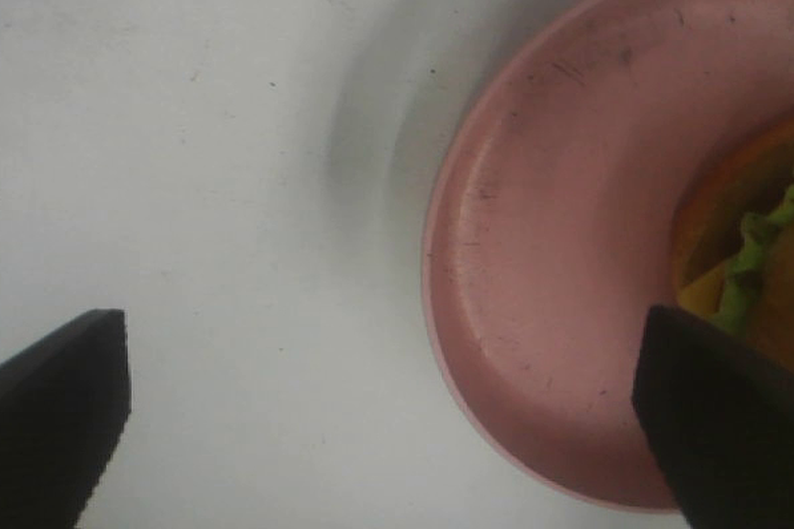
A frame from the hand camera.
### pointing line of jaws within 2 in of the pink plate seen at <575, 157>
no

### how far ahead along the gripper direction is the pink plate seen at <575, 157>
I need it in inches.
5.0 in

